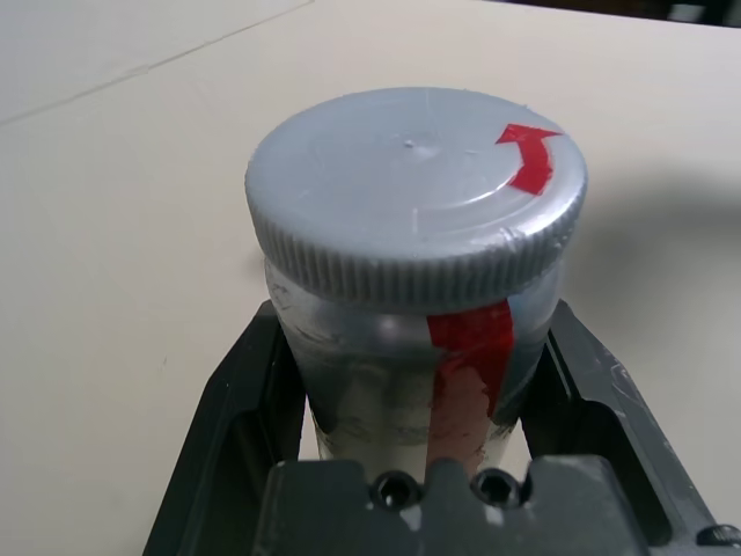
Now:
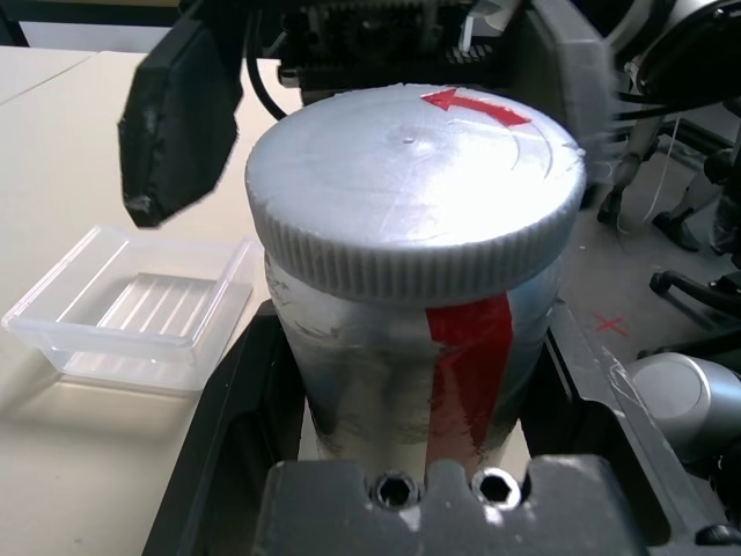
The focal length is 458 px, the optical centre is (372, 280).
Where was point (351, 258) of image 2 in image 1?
moved
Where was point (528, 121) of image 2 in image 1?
moved
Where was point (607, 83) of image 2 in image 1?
moved
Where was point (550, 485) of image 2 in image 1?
on the gripper
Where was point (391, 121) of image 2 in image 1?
moved
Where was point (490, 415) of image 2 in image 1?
on the gripper
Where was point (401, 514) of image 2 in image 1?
on the gripper
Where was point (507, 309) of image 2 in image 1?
on the gripper
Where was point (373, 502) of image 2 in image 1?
on the gripper
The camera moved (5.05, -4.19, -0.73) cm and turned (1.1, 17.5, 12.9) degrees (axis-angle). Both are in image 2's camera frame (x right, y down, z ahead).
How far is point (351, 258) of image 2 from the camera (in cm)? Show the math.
Same point in image 1: it moved, so can't triangulate
Depth ~ 6.2 cm
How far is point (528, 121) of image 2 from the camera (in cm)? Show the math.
Same point in image 1: it moved, so can't triangulate
Depth ~ 8.3 cm
